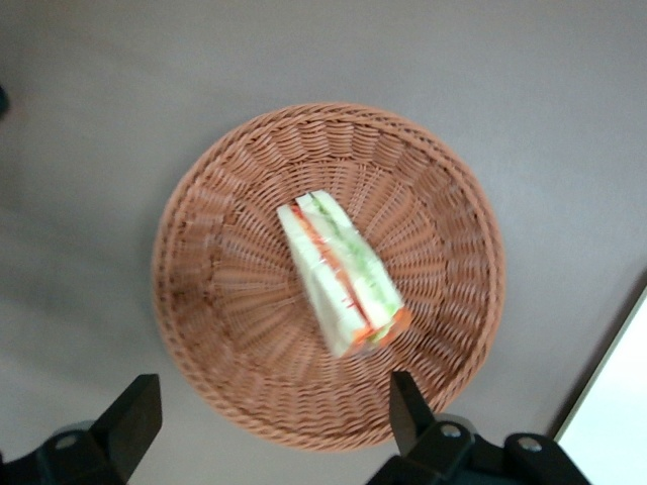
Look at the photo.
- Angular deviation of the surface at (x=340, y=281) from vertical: 38 deg
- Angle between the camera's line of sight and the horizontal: 83 deg
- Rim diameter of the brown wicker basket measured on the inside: 27.3cm
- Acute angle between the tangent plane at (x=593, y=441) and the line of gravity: 89 deg
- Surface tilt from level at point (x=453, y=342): 57 deg
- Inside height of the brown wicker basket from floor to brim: 4.2cm
